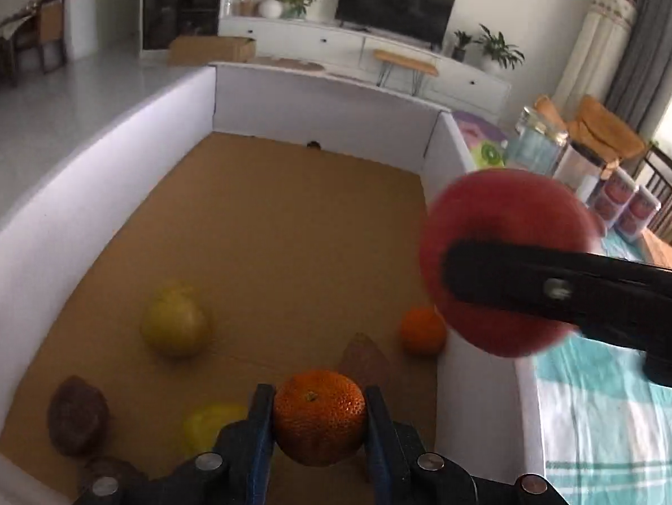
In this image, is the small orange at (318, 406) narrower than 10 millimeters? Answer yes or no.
No
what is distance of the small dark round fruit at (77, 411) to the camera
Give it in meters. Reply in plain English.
The distance between the lens and the small dark round fruit at (77, 411) is 0.158 meters.
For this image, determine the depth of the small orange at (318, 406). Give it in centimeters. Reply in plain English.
Seen from the camera, the small orange at (318, 406) lies at a depth of 10.1 centimeters.
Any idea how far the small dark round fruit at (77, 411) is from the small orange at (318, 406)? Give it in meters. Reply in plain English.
The distance from the small dark round fruit at (77, 411) to the small orange at (318, 406) is 0.151 meters.
